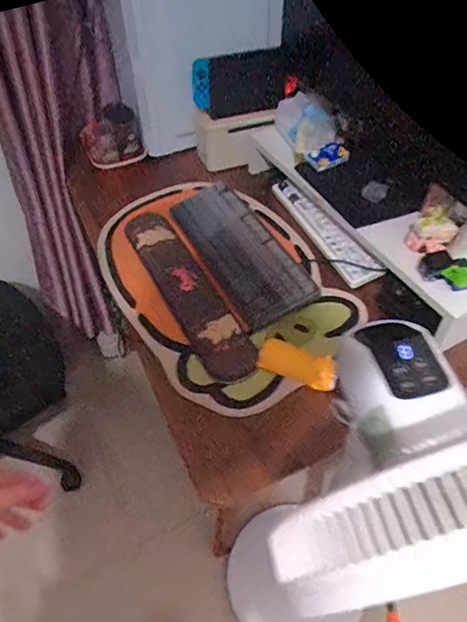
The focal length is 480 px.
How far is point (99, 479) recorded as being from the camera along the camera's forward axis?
4.368 ft

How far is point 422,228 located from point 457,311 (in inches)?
6.09

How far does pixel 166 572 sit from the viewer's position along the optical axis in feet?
4.394

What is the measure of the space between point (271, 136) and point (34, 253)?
61.9 cm

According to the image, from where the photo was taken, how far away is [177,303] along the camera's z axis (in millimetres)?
872

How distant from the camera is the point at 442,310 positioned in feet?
2.384

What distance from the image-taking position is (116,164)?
1050 millimetres

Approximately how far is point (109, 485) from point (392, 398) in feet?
3.596

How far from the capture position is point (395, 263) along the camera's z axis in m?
0.783

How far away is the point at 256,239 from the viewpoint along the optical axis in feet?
2.948

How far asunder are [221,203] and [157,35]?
37.5 cm

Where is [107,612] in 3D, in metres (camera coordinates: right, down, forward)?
(-0.341, 0.819, 1.296)

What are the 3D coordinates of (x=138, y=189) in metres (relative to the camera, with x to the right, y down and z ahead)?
(-0.228, -0.291, 1.145)

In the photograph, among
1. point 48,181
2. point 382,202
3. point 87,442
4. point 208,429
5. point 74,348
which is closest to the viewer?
point 208,429

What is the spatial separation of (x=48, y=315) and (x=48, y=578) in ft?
2.342

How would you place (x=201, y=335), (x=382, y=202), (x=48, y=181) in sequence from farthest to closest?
1. (x=48, y=181)
2. (x=382, y=202)
3. (x=201, y=335)

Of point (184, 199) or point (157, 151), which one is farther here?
point (157, 151)

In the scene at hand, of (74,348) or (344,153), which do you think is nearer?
(344,153)

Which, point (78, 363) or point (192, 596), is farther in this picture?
point (78, 363)

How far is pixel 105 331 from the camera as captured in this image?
156.7 cm

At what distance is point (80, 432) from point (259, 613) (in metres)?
0.684

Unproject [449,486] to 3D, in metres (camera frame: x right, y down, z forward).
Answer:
(0.136, 0.111, 0.301)

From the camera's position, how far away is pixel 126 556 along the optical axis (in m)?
1.333
